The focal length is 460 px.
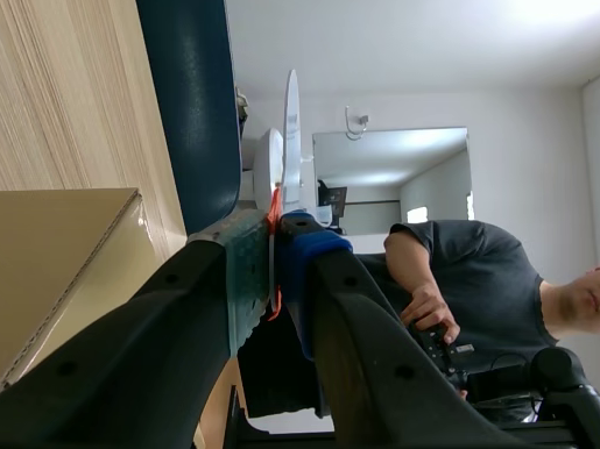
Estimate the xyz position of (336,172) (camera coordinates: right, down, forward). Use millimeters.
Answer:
(256, -365, 3201)

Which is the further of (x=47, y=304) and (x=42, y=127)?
(x=42, y=127)

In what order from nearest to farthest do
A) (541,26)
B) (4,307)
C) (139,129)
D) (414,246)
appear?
1. (4,307)
2. (139,129)
3. (414,246)
4. (541,26)

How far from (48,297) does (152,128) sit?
0.403 meters

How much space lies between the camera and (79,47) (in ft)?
1.147

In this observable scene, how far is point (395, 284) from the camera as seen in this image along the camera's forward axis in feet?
3.452

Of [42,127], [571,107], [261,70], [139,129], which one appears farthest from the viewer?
[571,107]

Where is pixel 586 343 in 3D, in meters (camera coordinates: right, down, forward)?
(1.616, 0.675, 2.494)

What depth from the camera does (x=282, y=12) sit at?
1738 mm

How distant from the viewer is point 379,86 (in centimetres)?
252.0

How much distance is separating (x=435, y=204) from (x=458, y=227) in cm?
206.1

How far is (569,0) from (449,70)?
703mm

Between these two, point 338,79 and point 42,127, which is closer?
point 42,127

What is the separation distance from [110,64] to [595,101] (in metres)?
2.790

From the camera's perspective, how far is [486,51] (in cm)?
210.8

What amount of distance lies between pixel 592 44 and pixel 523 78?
1.369 ft

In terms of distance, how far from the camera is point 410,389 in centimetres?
6.4

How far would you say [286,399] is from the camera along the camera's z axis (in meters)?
1.147

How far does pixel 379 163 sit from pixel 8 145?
9.568 feet

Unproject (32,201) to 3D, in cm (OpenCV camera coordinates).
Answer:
(-10.0, -0.9, 17.3)

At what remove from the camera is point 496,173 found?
259.8 centimetres

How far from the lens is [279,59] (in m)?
2.175

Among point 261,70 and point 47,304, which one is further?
point 261,70
